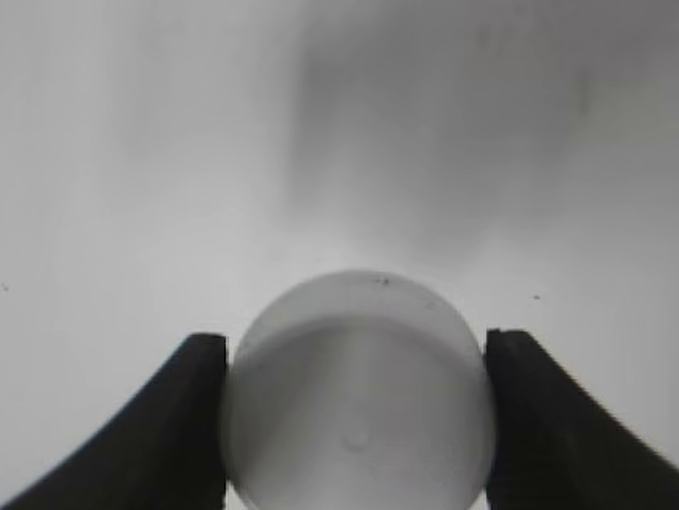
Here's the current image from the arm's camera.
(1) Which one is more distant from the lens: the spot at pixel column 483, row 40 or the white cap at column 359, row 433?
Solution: The spot at pixel column 483, row 40.
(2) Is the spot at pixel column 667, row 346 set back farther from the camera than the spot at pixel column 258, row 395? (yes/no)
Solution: Yes.
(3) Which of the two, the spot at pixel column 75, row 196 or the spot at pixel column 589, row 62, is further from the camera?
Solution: The spot at pixel column 75, row 196.
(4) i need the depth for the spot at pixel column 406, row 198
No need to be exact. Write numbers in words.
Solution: Six inches.
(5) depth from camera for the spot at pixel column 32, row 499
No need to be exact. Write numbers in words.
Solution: Three inches.
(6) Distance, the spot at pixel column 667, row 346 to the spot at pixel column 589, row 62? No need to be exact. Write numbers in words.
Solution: Two inches.
